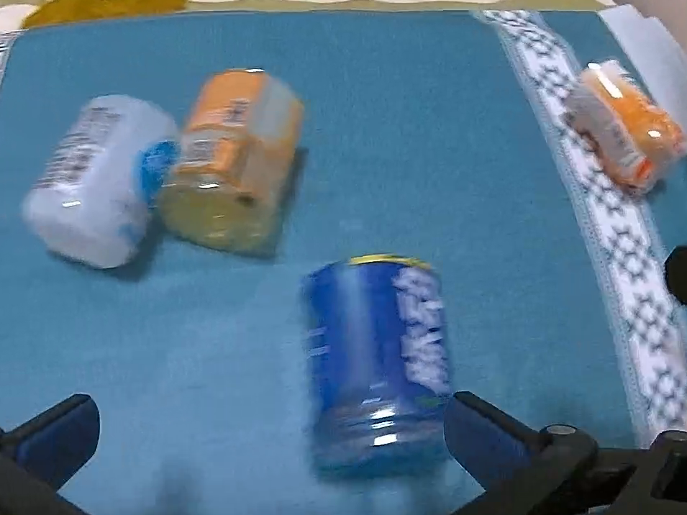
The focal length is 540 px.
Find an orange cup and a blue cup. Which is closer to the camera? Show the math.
Orange cup: at (232, 172), depth ≈ 24.5 cm
Blue cup: at (380, 364), depth ≈ 20.7 cm
Depths: 20.7 < 24.5
Closer to the camera: blue cup
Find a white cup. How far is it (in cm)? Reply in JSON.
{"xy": [103, 183], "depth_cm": 24.2}
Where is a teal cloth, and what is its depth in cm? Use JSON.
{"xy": [426, 150], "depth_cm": 32.9}
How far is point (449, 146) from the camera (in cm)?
33.2
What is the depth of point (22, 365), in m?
0.26
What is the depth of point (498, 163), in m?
0.33
